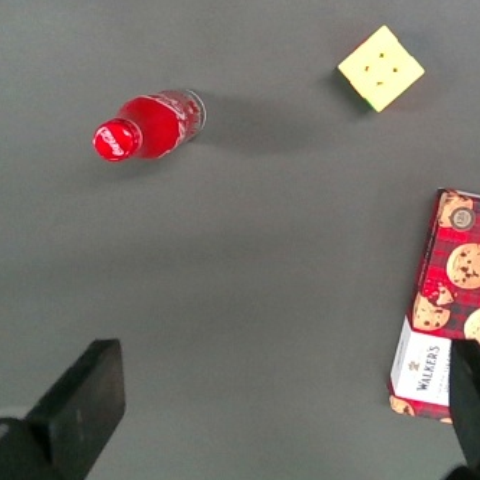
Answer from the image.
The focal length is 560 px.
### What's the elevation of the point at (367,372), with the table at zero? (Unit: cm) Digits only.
0.0

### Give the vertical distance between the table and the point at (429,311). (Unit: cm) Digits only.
4.0

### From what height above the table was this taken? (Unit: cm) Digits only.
55.8

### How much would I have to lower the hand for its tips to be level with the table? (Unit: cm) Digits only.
41.5

